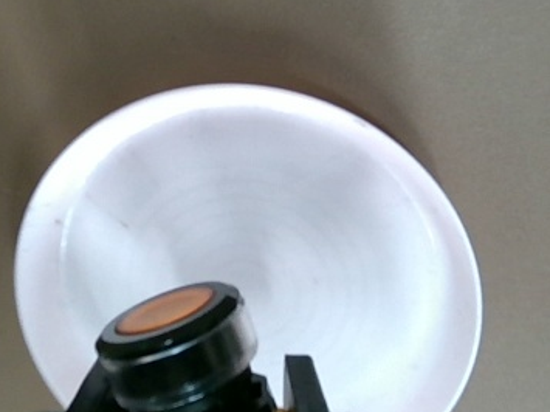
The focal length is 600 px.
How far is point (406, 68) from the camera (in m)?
0.22
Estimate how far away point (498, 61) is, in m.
0.21
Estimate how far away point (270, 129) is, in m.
0.22
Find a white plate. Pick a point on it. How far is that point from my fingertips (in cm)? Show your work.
Where the fingertips would meet: pixel (210, 389), depth ≈ 16.4 cm
White plate: pixel (262, 191), depth ≈ 22.9 cm
Ahead = object depth − fingertip depth = 22.9 − 16.4 = 6.5 cm
Right of the fingertips ≈ 1.5 cm
Down from the fingertips ≈ -5.2 cm
Total distance = √(ahead² + right² + down²) = √(6.5² + 1.5² + (-5.2)²) = 8.5 cm
